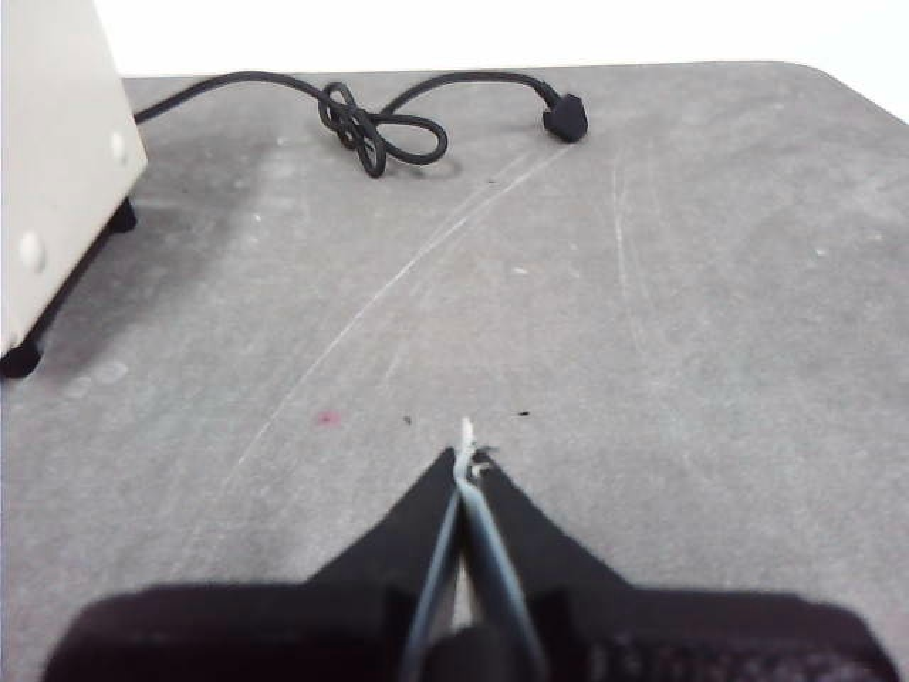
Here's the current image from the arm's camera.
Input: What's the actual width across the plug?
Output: My estimate is 0.035 m.
